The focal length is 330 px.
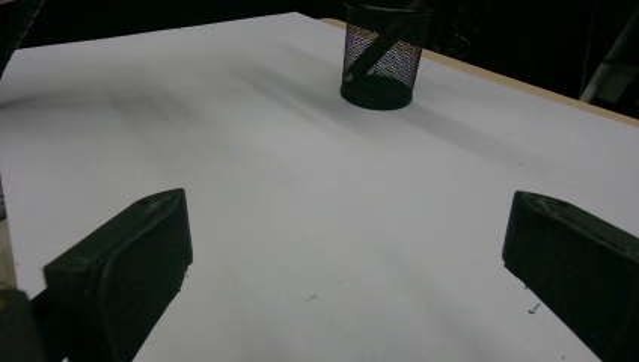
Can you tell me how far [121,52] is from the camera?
0.46 metres

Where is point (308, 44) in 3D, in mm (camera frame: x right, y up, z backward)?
(-17, 214, -516)

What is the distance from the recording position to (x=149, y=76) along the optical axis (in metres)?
0.40

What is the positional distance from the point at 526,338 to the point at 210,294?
6.51 inches

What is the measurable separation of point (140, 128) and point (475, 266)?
0.992ft

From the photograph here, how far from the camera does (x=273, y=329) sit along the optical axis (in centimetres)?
16.3

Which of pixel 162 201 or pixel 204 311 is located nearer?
pixel 162 201

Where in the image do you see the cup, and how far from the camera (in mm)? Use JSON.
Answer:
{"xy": [383, 58], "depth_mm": 318}

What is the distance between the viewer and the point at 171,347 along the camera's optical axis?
15.5 centimetres

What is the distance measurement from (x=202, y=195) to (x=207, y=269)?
67 millimetres

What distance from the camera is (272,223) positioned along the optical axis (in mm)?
219

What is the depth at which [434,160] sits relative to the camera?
0.924 ft

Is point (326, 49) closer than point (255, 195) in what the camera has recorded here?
No

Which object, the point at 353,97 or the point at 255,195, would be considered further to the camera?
the point at 353,97

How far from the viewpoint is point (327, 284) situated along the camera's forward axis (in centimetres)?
18.5

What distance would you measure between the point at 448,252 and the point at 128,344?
184 mm

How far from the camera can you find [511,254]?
85mm

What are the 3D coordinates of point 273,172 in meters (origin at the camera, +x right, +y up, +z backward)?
(-0.036, 0.006, -0.262)
